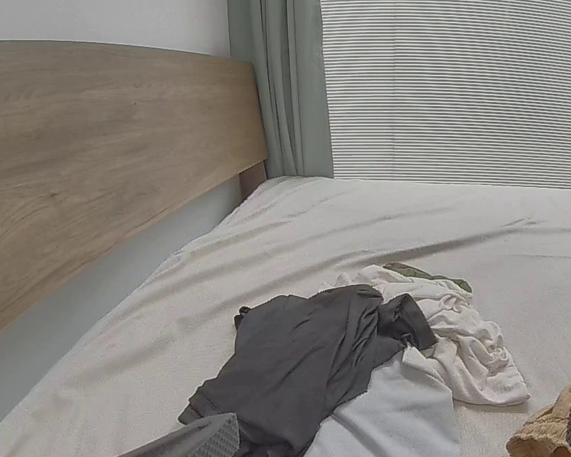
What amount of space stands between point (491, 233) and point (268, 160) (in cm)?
96.3

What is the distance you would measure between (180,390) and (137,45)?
2.626 feet

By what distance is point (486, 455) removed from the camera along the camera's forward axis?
0.292 m

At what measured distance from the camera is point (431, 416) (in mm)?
343

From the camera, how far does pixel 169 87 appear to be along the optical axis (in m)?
0.886

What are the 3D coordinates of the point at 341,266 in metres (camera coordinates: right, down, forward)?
(0.111, 0.076, 0.711)

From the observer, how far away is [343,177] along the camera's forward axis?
5.052 ft

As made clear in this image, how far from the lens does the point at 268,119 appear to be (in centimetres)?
142.1

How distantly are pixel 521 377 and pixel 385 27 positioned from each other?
139.1 centimetres

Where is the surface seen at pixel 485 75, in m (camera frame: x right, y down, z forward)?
(0.790, -0.658, 1.233)

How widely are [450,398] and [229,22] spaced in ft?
4.808

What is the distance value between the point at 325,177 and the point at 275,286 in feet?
2.821

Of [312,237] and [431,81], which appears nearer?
[312,237]

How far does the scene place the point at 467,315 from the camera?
44.3 centimetres

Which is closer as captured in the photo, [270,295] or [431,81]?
[270,295]

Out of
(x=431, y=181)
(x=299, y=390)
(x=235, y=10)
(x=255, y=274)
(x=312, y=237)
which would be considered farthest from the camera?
(x=431, y=181)

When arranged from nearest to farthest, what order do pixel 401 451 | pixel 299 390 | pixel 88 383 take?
1. pixel 401 451
2. pixel 299 390
3. pixel 88 383

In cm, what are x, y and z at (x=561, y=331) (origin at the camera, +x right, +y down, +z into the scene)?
(42.7, 16.7, 42.9)

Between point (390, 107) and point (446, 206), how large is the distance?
59.3 centimetres

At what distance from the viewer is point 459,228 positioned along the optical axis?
2.767ft

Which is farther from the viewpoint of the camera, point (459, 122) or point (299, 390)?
point (459, 122)

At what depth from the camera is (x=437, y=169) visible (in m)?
1.413

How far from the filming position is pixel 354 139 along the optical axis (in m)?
1.479
